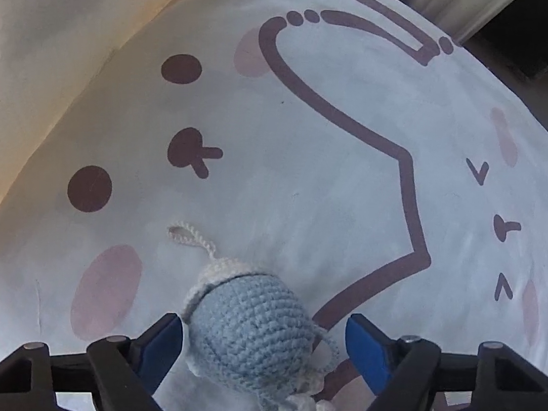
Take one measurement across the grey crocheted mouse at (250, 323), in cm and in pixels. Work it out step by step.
Real size ≈ 4.6 cm
Opposite edges: (216, 381), (277, 278)
Size in the image = √((277 − 216)² + (381 − 278)²) = 120 px
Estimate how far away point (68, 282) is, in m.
0.162
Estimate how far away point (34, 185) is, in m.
0.171
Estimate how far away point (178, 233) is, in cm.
17.9
